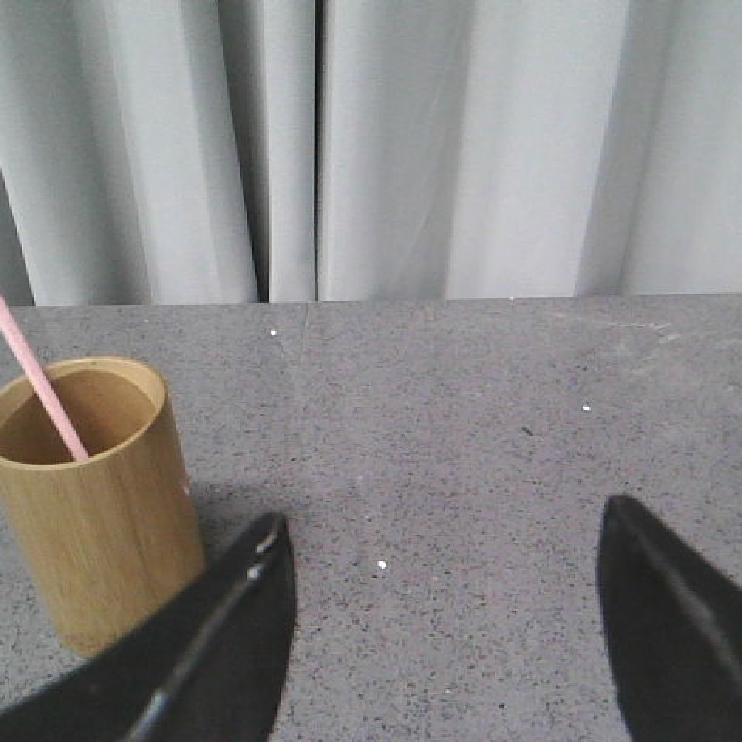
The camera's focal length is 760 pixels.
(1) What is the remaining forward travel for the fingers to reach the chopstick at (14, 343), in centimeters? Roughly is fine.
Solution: 23 centimeters forward.
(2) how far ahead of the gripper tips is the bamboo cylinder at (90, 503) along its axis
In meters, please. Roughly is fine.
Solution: I'd say 0.18 meters.
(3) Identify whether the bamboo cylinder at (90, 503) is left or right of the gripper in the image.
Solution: That's left.
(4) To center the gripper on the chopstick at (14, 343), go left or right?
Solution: Easy: left.
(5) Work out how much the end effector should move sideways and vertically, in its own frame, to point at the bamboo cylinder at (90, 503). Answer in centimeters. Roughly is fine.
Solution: Move the gripper 15 centimeters left and 10 centimeters down.
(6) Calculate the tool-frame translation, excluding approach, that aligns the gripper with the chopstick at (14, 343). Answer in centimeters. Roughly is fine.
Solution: To center the chopstick at (14, 343) on the tool axis, the gripper moves 20 centimeters left and 5 centimeters down.
